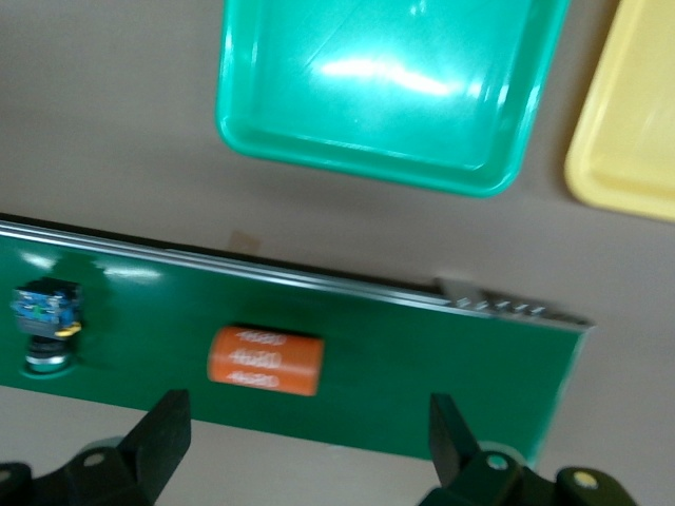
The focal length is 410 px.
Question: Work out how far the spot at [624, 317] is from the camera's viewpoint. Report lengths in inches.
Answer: Approx. 15.2 inches

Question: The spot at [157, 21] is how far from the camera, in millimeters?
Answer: Approx. 335 millimeters

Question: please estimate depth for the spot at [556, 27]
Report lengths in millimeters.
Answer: Approx. 297 millimeters

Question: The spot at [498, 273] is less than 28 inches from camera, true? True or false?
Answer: True

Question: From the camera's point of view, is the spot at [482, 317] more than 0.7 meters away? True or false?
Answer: False

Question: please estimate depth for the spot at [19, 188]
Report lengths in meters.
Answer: Approx. 0.387 meters

